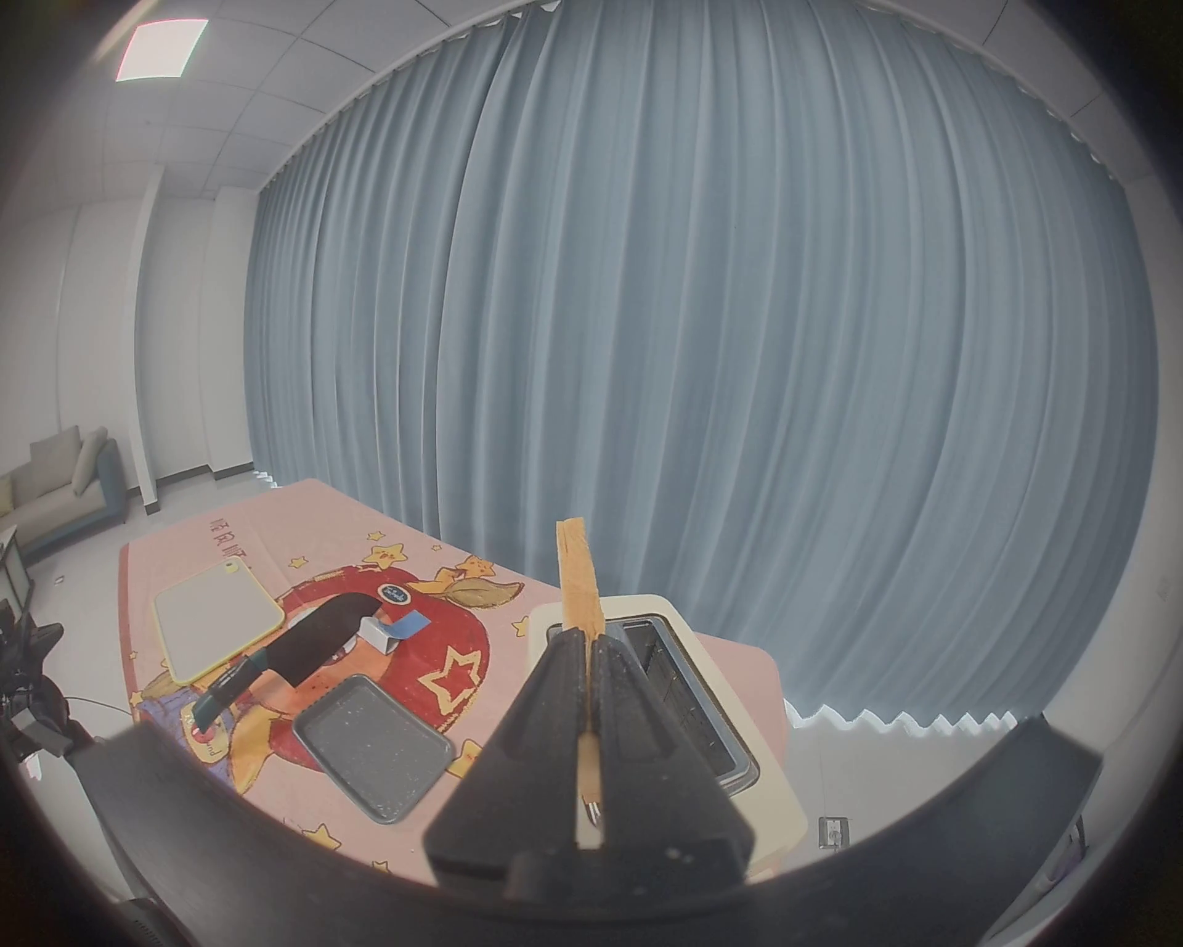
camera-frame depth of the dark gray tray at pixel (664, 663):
0.21 m
